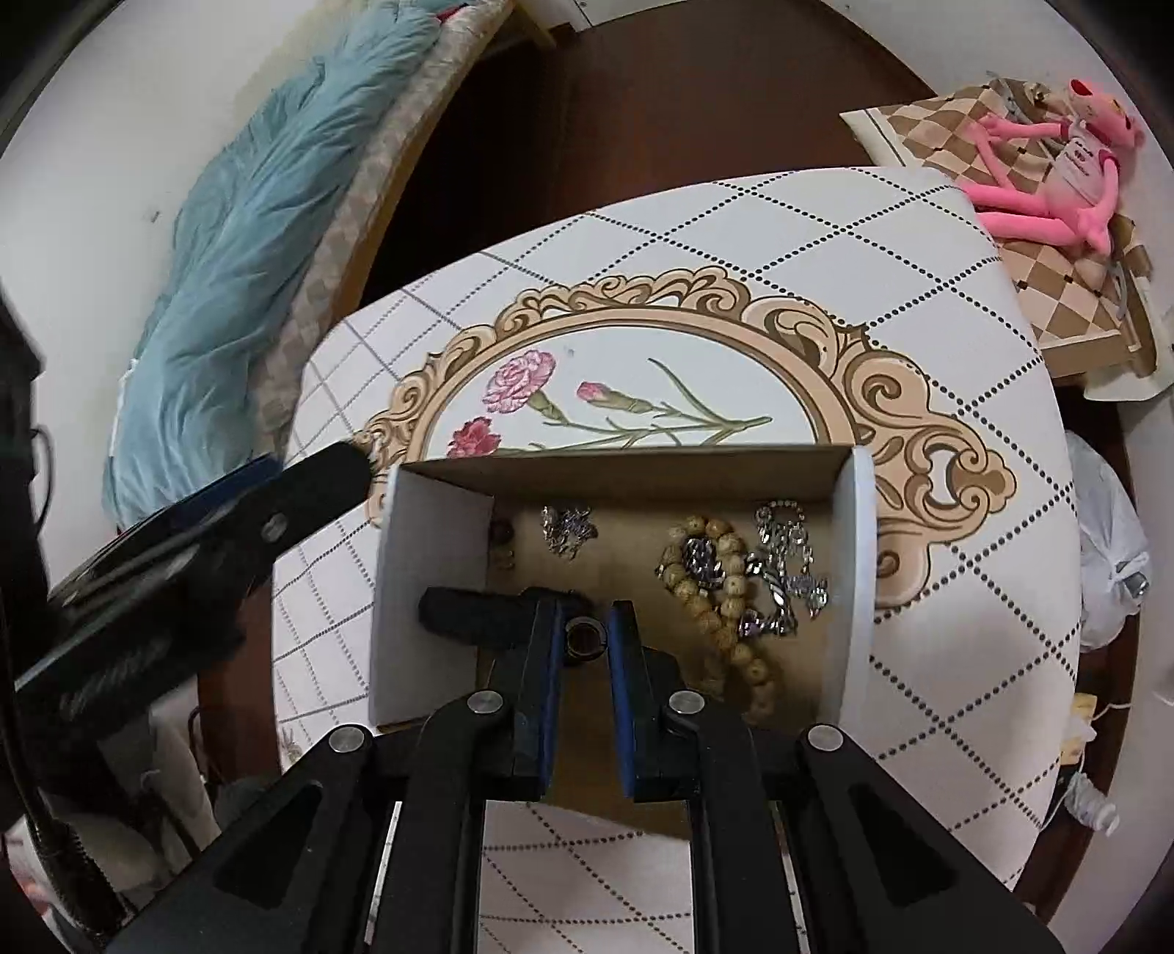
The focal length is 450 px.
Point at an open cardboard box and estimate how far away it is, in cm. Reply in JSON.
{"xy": [624, 470], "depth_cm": 15.8}
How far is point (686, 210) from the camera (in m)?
0.23
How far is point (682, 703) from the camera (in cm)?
7.7
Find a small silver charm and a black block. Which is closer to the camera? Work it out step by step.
Small silver charm: pixel (567, 530), depth ≈ 21.8 cm
Black block: pixel (478, 615), depth ≈ 17.2 cm
Depths: 17.2 < 21.8
Answer: black block
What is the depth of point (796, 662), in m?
0.16
